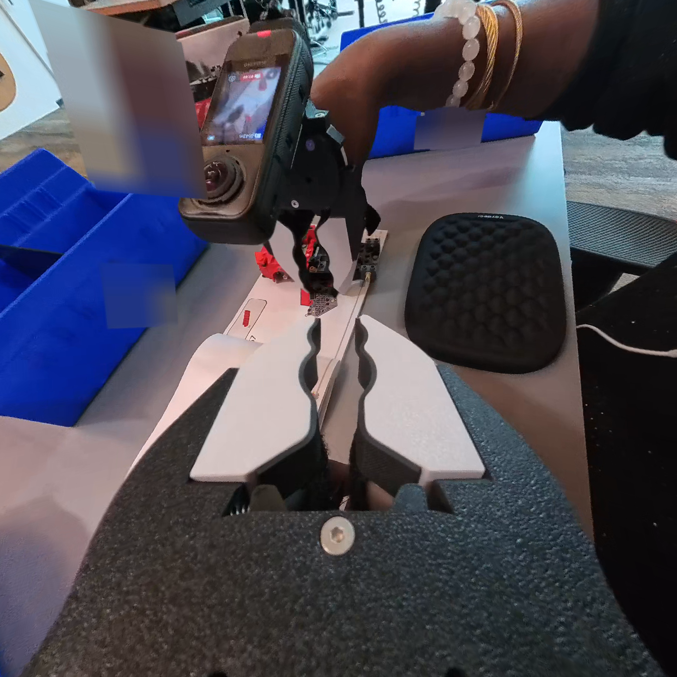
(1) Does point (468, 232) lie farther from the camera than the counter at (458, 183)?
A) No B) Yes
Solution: A
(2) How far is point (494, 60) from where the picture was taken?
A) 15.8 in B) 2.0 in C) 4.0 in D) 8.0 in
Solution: D
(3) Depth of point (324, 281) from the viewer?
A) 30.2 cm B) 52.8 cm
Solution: A
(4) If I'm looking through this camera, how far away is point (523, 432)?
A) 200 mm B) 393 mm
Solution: A
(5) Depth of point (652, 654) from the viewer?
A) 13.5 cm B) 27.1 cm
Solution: A
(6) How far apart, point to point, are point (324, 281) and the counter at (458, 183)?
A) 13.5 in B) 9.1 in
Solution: B
